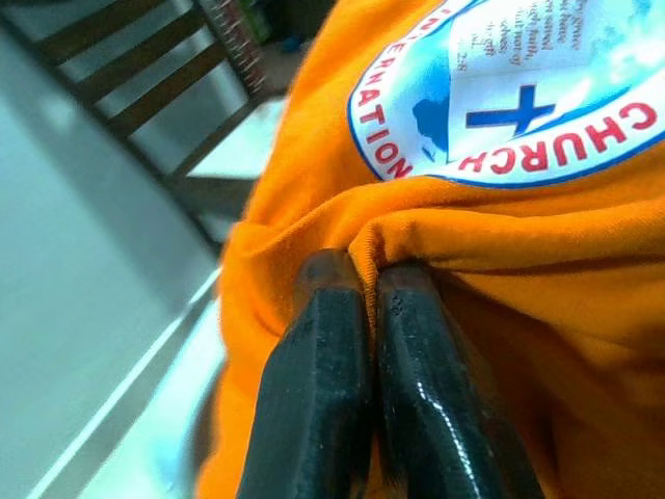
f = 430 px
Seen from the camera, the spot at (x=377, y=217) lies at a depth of 3 in.
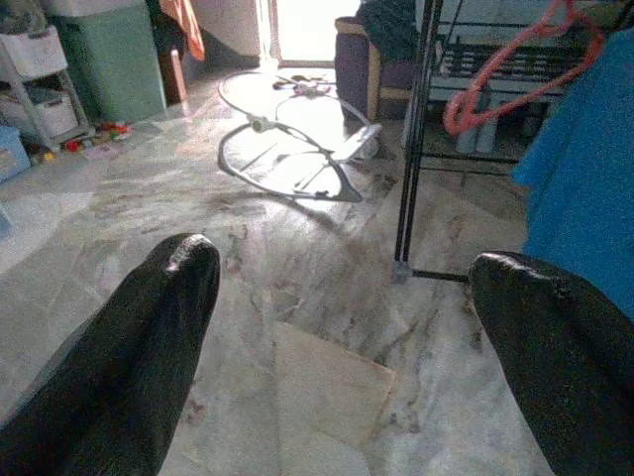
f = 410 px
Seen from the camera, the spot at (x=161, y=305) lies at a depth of 3 in.
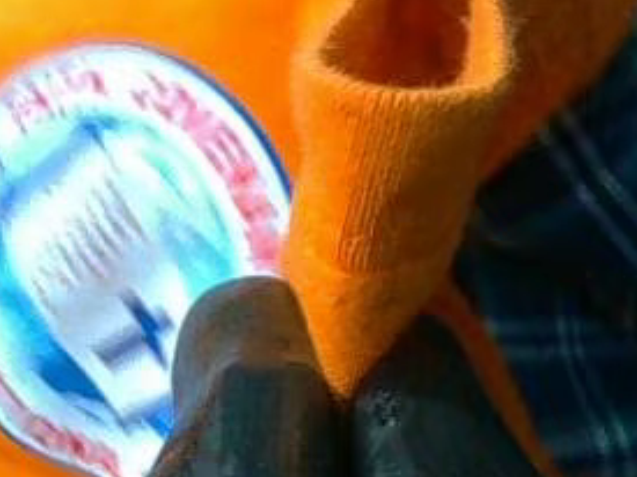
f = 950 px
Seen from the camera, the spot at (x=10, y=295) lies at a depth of 7 in.
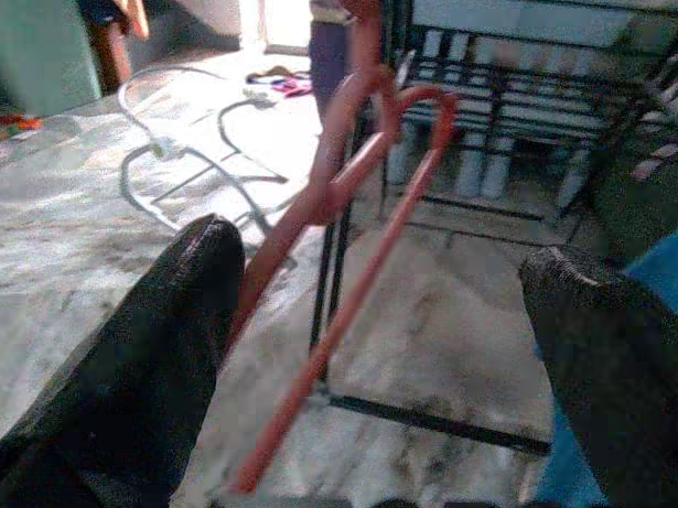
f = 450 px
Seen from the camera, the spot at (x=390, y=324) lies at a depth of 42 in.
